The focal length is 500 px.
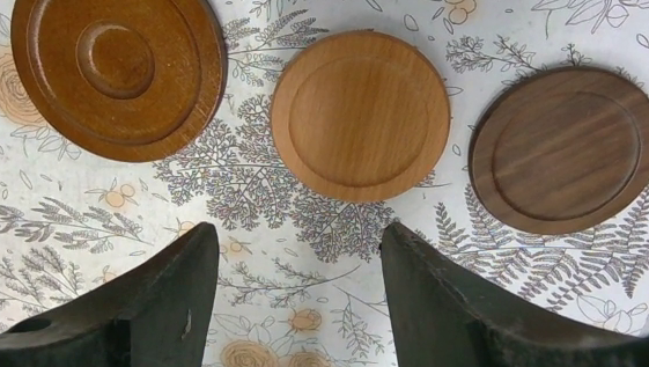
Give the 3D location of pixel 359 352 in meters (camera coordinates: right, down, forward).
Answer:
(0.022, 0.110, 0.330)

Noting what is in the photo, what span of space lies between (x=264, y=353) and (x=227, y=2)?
0.23 m

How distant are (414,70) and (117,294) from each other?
18.5 centimetres

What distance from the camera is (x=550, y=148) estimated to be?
0.829 ft

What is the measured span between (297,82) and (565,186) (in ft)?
0.48

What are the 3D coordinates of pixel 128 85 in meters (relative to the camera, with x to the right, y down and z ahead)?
(-0.101, -0.051, 0.252)

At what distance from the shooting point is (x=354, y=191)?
10.63 inches

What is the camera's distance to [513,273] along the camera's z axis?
294mm

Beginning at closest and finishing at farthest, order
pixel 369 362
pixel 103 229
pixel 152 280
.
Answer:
1. pixel 152 280
2. pixel 103 229
3. pixel 369 362

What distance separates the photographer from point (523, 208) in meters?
0.27

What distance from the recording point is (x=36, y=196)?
0.967 feet

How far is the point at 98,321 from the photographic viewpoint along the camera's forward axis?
7.4cm

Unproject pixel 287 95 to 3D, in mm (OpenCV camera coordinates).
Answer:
(-19, -44, 251)

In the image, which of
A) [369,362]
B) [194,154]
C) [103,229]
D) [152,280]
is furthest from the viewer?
[369,362]

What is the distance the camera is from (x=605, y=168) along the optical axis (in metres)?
0.26

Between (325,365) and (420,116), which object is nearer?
(420,116)

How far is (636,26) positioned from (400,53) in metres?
0.11

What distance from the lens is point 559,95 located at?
241 millimetres

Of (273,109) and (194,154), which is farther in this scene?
(194,154)

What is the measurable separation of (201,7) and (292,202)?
0.11 metres

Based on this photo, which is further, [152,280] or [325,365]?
[325,365]

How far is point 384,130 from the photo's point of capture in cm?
25.4

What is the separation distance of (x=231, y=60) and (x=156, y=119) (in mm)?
51
